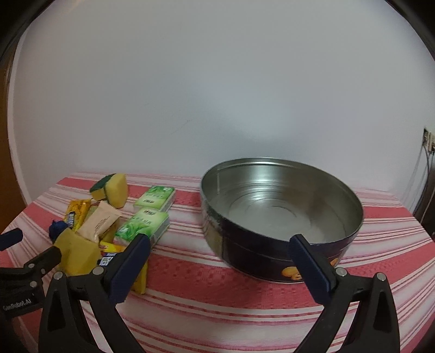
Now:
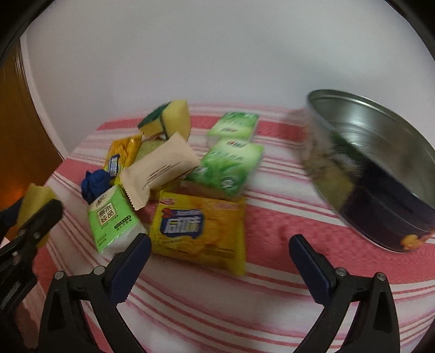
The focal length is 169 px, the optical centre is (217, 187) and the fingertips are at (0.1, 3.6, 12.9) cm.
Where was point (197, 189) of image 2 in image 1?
[122, 242]
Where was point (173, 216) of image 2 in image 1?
[105, 256]
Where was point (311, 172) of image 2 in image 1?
[205, 230]
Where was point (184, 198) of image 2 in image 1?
[112, 245]
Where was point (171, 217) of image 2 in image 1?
[104, 256]
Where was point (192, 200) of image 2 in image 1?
[116, 247]
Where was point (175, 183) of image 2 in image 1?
[109, 236]
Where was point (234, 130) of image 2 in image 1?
[151, 202]
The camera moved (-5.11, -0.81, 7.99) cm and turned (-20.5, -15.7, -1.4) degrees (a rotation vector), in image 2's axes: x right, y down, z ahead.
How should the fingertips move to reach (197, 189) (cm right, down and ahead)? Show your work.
Match in image 1: (122, 242)
Lens distortion: too large to triangulate
Depth by eye: about 15.8 cm
Right of the camera = (x - centre x) * depth / focal length = (197 - 217) * 15.8 / 169 = -1.9 cm
Down from the camera = (y - centre y) * depth / focal length = (189 - 187) * 15.8 / 169 = 0.2 cm
Offset = (right, down, depth) - fingertips = (-1.9, 0.2, 15.8) - (0.1, 3.6, 12.9) = (-2.0, -3.4, 2.9) cm
Between the fingers? no
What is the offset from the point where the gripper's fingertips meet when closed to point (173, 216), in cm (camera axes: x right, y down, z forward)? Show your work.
Match in image 1: (105, 256)
Lens distortion: too large to triangulate
Depth by eye: about 13.8 cm
Right of the camera = (x - centre x) * depth / focal length = (173 - 217) * 13.8 / 169 = -3.6 cm
Down from the camera = (y - centre y) * depth / focal length = (216 - 187) * 13.8 / 169 = 2.4 cm
Offset = (right, down, depth) - fingertips = (-3.6, 2.4, 13.8) - (0.1, 3.6, 12.9) = (-3.7, -1.2, 0.9) cm
Between the fingers? maybe
